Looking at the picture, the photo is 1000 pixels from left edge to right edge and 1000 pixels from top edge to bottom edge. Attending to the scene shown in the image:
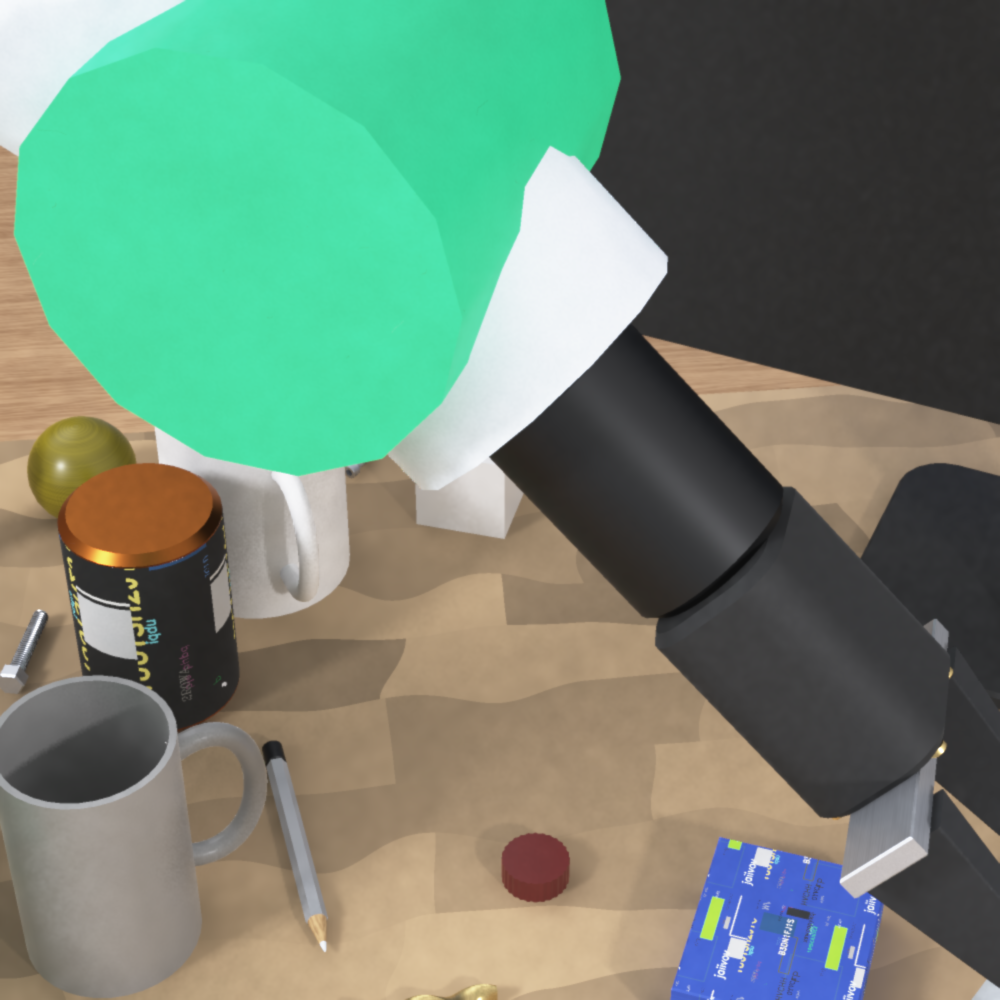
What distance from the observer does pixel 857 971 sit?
857 millimetres

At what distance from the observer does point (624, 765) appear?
0.98 metres

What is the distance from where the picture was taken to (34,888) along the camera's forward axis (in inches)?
33.37

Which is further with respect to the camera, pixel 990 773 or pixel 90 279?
pixel 990 773

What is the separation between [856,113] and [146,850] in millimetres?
447

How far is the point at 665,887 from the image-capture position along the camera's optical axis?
36.51 inches

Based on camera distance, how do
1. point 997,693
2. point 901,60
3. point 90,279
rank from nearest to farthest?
point 90,279 → point 901,60 → point 997,693

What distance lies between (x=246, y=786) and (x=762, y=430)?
16.53 inches

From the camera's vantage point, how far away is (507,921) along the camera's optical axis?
2.993ft

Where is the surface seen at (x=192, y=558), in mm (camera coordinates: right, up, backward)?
(-136, -26, -944)

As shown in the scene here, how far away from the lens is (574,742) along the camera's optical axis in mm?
997

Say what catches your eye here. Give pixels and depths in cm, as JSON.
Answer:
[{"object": "ball", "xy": [74, 458], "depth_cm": 108.7}, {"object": "can", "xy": [153, 585], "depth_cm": 94.1}]

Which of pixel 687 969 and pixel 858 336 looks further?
pixel 858 336

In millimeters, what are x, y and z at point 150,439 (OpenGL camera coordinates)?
(-194, 34, -1183)

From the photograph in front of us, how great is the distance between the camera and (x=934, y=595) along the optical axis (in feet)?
3.49

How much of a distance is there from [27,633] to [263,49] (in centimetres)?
67.3

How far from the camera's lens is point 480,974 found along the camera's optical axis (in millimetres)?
890

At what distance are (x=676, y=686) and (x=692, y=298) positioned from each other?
19.1 cm
